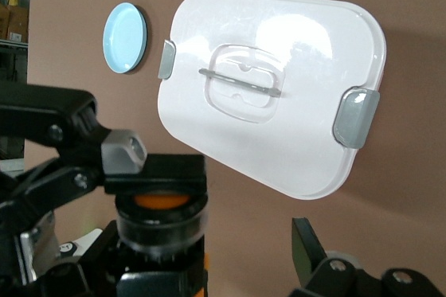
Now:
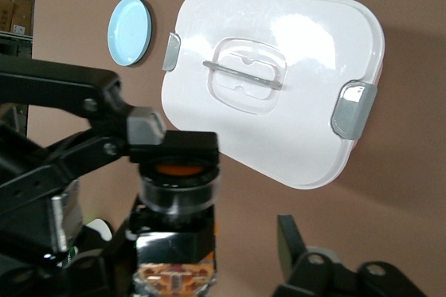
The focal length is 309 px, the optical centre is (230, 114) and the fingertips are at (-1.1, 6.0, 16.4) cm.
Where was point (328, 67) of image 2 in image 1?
[328, 73]
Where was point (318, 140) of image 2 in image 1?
[320, 149]
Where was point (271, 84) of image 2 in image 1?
[269, 91]
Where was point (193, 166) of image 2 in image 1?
[178, 196]
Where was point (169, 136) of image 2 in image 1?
[150, 162]
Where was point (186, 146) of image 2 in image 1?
[169, 174]
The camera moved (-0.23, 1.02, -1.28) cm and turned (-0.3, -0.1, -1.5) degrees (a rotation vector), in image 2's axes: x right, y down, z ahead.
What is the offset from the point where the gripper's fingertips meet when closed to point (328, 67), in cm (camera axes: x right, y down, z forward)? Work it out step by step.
Same point in image 1: (328, 73)
Lens distortion: small
With the camera's turn undone = (328, 73) rotated by (0.3, 0.1, 1.5) degrees = (330, 74)
Disparity in y = 74 - 67 = 7 px, too small to triangulate
Depth ~ 36.1 cm
Right of the camera = (x - centre x) * depth / focal length = (328 - 230) * 36.1 / 309 = 11.4 cm
Down from the camera = (y - centre y) * depth / focal length = (67 - 114) * 36.1 / 309 = -5.5 cm
From the fingertips = (right, down, depth) - fingertips = (11.4, -5.5, 36.1) - (-1.1, 6.0, 16.4) = (12.5, -11.5, 19.7) cm
Between the fingers? no
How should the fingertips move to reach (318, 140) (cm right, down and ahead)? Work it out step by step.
Same point in image 1: (320, 149)
Lens distortion: small
With the camera's turn undone = (320, 149) rotated by (0.3, 0.1, 1.5) degrees = (320, 150)
Disparity in y = 150 - 140 = 10 px
Pixels from centre = 150 - 114 = 36 px
Depth = (focal length * move down - pixels from centre * move ahead) / disparity = (309 * 1.02 - 36 * (-1.28)) / 10 = (315.18 - (-46.08)) / 10 = 361.26 / 10 = 36.1 cm
Right of the camera = (x - centre x) * depth / focal length = (318 - 230) * 36.1 / 309 = 10.3 cm
Down from the camera = (y - centre y) * depth / focal length = (140 - 114) * 36.1 / 309 = 3.0 cm
From the fingertips = (right, down, depth) - fingertips = (10.3, 3.0, 36.1) - (-1.1, 6.0, 16.4) = (11.4, -3.0, 19.7) cm
Between the fingers? no
